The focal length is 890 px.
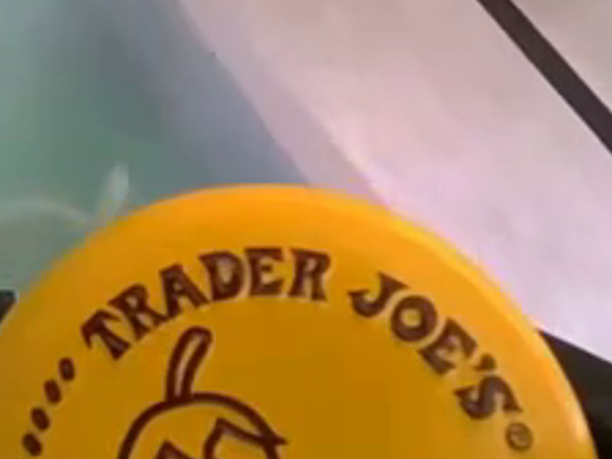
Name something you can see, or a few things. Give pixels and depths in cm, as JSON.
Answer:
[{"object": "yellow lid", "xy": [280, 441], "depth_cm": 6.8}]

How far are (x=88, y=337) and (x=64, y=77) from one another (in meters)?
0.128

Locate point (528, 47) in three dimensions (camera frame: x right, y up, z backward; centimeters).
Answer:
(39.3, 33.3, -170.1)

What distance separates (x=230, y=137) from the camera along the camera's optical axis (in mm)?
180

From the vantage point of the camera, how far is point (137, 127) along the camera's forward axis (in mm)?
192

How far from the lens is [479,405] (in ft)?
0.234

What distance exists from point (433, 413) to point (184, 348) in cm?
1.9

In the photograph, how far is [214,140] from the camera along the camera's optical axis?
7.13 inches

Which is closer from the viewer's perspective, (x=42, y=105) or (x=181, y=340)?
(x=181, y=340)

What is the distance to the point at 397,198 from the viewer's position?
1.415 metres

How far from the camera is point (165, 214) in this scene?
2.79 inches

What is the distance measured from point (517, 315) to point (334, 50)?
4.766 feet

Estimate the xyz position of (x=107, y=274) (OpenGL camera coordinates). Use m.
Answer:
(-0.016, -0.004, -0.069)

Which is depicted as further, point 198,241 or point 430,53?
point 430,53

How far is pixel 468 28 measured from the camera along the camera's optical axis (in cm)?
165.1

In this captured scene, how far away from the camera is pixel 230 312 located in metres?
0.070

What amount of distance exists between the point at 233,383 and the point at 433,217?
1.374 metres
